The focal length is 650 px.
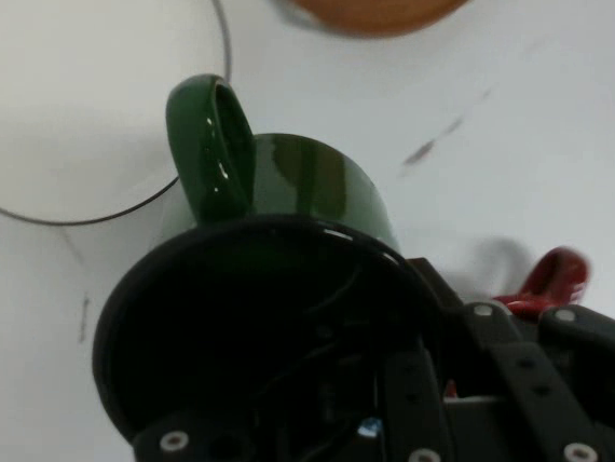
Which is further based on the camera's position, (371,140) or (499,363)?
(371,140)

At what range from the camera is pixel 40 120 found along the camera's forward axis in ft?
1.27

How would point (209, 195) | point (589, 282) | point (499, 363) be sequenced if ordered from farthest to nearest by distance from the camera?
point (589, 282) → point (209, 195) → point (499, 363)

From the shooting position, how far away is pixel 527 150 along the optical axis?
37.4 cm

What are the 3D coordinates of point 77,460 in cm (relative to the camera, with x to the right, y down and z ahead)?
(-13.2, 13.1, 37.9)

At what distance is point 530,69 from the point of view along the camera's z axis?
375 millimetres

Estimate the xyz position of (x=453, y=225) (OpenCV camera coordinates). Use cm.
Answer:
(8.4, -0.3, 37.4)

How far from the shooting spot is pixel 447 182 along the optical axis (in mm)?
375

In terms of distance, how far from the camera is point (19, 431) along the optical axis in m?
0.38

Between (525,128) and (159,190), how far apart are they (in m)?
0.21

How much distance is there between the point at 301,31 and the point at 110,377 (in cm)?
27.8

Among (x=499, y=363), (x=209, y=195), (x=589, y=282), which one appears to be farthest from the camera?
(x=589, y=282)

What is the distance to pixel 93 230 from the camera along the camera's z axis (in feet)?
1.26

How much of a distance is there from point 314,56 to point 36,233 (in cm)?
19.4

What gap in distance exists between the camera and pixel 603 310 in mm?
367

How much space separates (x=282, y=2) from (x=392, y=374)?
310mm

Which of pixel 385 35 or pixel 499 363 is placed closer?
pixel 499 363

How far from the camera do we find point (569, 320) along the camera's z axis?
0.484ft

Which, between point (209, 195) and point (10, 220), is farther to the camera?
point (10, 220)

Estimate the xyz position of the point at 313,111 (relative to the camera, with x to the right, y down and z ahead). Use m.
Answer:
(0.003, -0.070, 0.381)

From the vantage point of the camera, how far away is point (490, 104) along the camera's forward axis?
0.38 meters

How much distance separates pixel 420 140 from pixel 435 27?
0.07 metres

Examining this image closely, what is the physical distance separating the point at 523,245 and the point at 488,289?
32 millimetres
